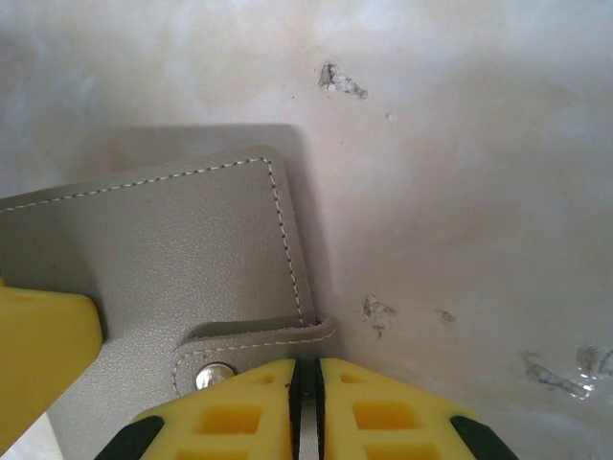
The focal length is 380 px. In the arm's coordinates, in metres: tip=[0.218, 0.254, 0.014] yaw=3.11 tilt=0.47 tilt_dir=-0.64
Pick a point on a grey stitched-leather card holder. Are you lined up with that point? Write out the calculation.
Grey stitched-leather card holder: at (184, 249)
Spot straight below the gripper: (309, 376)
Error right in the picture ≈ -0.030 m
Error up in the picture ≈ 0.031 m
Picture right, in the arm's axes = (cos(yaw), sin(yaw)) = (cos(3.11), sin(3.11)) = (-1.000, 0.032)
Picture up, in the arm's axes = (-sin(yaw), cos(yaw)) = (-0.032, -1.000)
Move = error right × picture right + error up × picture up = -0.030 × (-1.000, 0.032) + 0.031 × (-0.032, -1.000) = (0.029, -0.032) m
Target = tip + move = (0.218, 0.254) + (0.029, -0.032) = (0.247, 0.222) m
Length of the move = √(0.029² + (-0.032)²) = 0.043 m
Lined up (within 0.02 m)? 0.043 ≥ 0.02, so no
